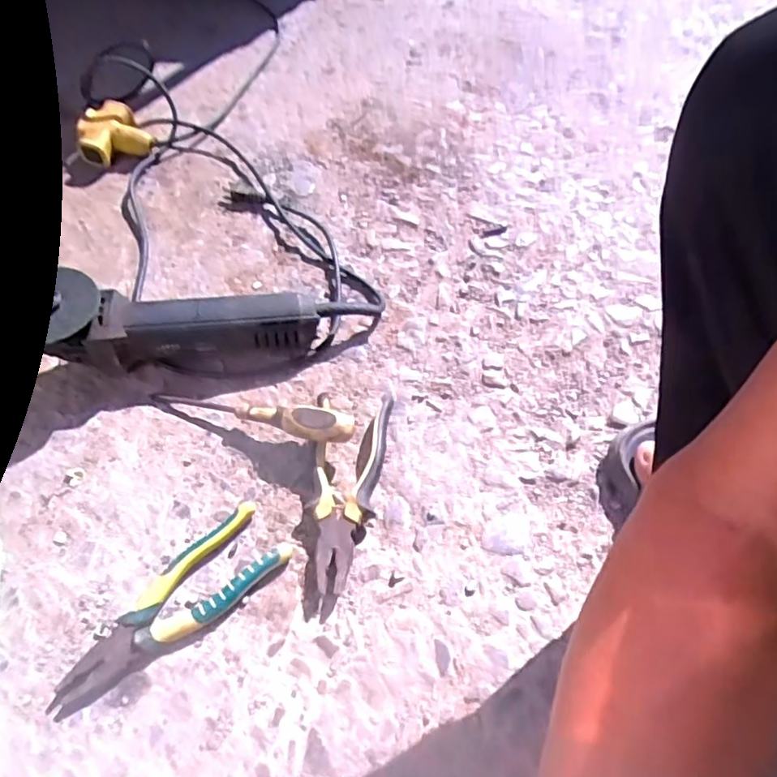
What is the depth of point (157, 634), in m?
0.472
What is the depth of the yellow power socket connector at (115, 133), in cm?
79.4
